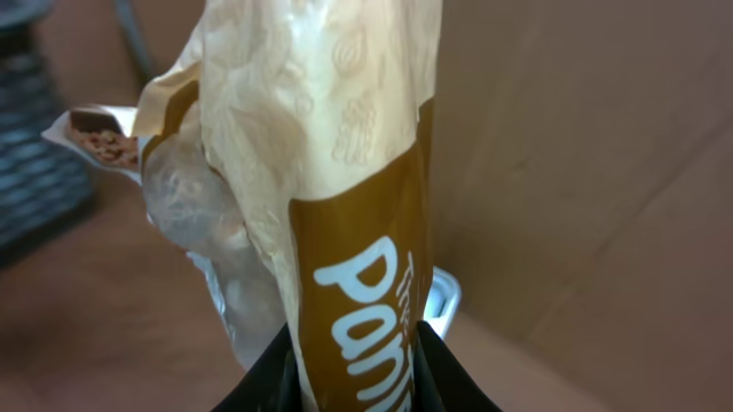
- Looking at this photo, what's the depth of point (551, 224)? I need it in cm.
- 35.5 cm.
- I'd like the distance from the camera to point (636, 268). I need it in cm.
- 32.6 cm.
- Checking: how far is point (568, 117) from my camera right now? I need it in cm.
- 29.4 cm.
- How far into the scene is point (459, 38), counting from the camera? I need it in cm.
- 31.3 cm.
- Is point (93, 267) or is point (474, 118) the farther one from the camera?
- Point (93, 267).
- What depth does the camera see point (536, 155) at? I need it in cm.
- 32.7 cm.
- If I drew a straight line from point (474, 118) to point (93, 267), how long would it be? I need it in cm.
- 50.3 cm.
